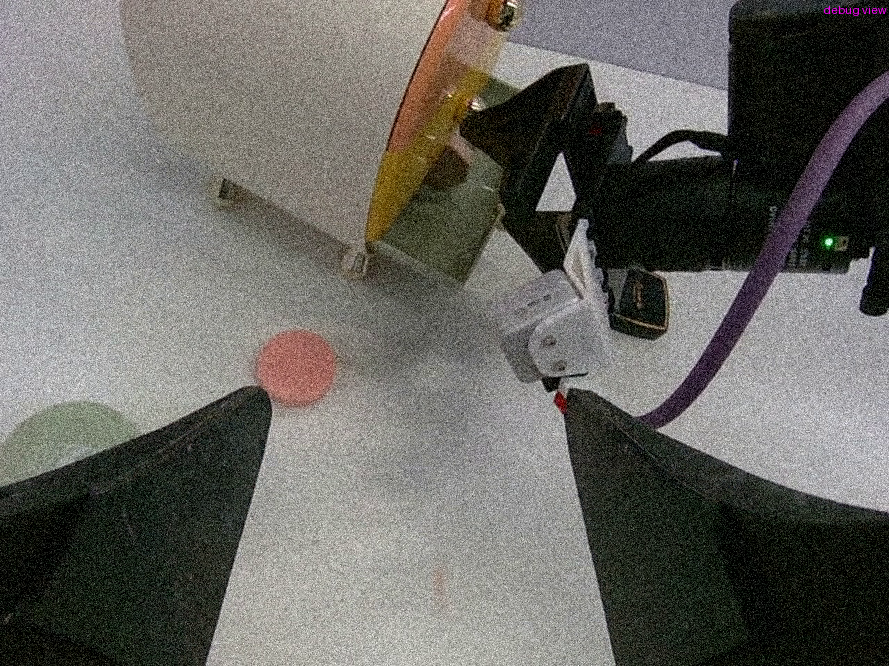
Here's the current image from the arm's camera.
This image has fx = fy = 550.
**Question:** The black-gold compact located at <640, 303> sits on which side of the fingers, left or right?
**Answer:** Pretty sure it's right.

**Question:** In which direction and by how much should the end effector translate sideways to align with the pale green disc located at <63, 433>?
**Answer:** My estimate is 216 millimetres to the left.

